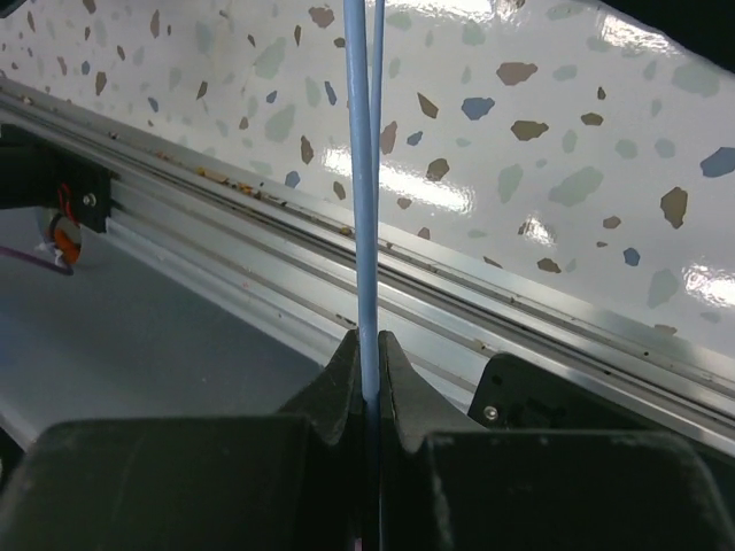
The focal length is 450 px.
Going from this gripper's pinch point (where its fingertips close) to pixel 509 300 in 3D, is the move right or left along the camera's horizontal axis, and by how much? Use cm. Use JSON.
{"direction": "right", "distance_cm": 8.3}

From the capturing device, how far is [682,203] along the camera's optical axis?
21.7 centimetres

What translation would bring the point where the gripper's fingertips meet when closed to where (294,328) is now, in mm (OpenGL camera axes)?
(-66, -20, -222)

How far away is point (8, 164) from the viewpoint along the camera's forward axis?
44.2 cm

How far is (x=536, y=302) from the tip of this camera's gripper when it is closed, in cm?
15.3

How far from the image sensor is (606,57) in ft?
0.71

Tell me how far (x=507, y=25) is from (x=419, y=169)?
3.54 inches

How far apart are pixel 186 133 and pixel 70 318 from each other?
0.35 metres

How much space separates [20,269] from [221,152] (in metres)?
0.45

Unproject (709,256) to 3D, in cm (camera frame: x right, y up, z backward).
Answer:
(16.2, 1.3, -21.7)

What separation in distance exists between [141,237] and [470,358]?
346mm

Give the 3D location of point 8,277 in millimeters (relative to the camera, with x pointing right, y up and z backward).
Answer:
(-530, 8, -642)

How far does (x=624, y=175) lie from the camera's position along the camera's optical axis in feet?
0.74

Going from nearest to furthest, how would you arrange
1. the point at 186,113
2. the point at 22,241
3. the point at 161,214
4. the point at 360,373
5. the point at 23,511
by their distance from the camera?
the point at 23,511 → the point at 360,373 → the point at 186,113 → the point at 161,214 → the point at 22,241

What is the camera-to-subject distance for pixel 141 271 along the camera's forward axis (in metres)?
0.46

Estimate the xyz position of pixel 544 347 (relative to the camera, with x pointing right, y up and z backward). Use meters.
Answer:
(0.102, -0.039, -0.274)

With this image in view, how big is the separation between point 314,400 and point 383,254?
23.1 cm

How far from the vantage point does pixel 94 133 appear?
456 mm

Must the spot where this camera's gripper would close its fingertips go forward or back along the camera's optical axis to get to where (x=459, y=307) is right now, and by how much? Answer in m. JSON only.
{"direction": "forward", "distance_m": 0.148}

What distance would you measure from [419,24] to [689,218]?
0.587 feet

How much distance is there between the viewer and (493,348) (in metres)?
0.29

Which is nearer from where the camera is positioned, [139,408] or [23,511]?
[23,511]

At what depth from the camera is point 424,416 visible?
8.0 centimetres

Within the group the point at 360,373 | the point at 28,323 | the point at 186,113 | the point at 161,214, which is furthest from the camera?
the point at 28,323

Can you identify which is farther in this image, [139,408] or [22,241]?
[22,241]

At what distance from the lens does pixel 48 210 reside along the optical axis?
528 millimetres

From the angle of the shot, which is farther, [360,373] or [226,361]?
[226,361]
